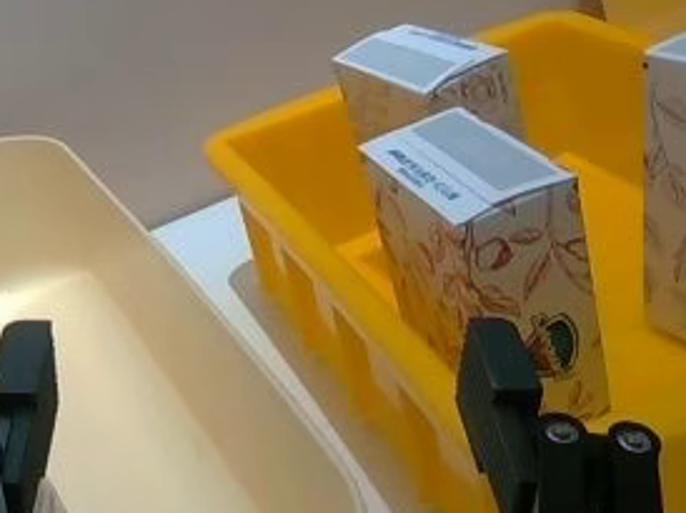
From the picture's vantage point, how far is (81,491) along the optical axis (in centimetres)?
34.5

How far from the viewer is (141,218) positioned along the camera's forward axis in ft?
1.675

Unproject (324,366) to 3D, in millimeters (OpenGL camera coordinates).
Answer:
(-8, -41, -381)

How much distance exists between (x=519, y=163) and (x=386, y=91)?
0.092 metres

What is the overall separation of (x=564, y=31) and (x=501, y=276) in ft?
0.703

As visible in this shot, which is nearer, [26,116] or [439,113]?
[439,113]

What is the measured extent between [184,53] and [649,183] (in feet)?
0.809

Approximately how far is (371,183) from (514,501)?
15.4 centimetres

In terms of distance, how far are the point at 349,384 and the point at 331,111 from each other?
0.132 m

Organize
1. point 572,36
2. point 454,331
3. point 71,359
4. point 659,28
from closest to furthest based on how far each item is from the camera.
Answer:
1. point 454,331
2. point 71,359
3. point 572,36
4. point 659,28

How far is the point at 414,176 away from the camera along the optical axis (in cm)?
27.5

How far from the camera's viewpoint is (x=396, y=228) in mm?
299

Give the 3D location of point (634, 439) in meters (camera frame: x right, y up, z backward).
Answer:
(0.045, -0.028, -0.165)

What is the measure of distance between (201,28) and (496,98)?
19.7cm

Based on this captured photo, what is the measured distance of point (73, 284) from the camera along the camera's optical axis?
45.8cm

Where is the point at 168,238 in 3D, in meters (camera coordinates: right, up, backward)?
(-0.091, 0.009, -0.506)

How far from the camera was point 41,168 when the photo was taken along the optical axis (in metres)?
0.438

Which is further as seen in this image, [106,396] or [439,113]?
[106,396]

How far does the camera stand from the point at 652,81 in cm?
31.1

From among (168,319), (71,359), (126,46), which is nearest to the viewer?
(168,319)

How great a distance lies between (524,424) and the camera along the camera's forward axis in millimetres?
168

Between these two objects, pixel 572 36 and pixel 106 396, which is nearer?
pixel 106 396

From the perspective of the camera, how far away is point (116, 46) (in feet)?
1.528
